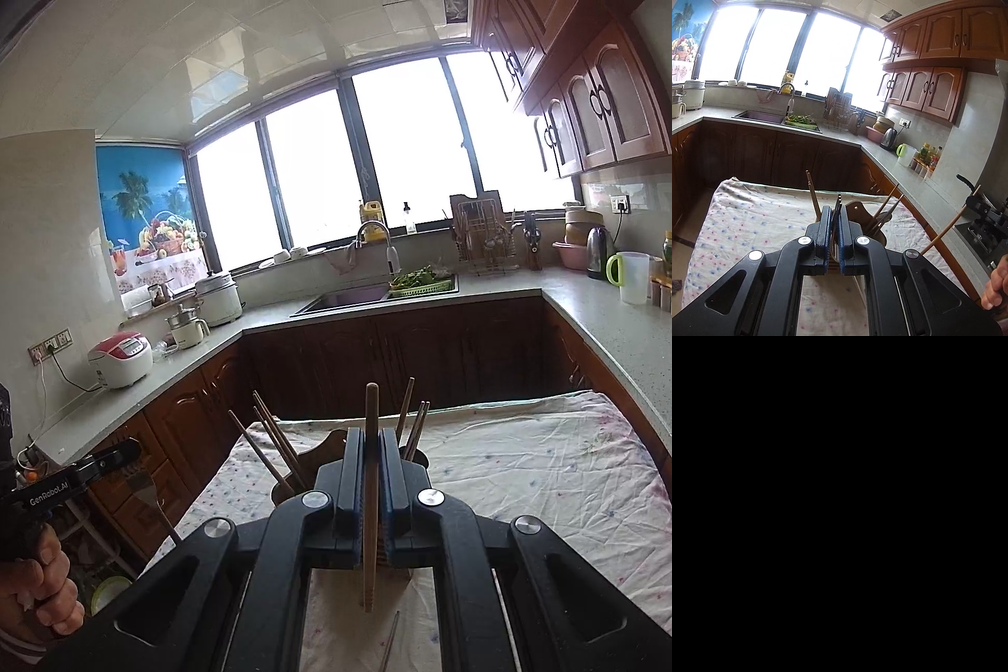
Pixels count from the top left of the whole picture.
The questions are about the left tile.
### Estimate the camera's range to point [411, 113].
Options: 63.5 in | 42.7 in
63.5 in

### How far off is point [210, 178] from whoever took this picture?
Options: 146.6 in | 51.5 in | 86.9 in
86.9 in

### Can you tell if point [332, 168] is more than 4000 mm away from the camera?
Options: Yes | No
No

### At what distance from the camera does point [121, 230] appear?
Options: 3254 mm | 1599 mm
1599 mm

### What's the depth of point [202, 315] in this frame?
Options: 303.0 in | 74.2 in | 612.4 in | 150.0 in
74.2 in

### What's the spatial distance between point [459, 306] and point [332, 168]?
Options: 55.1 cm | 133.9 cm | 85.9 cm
133.9 cm

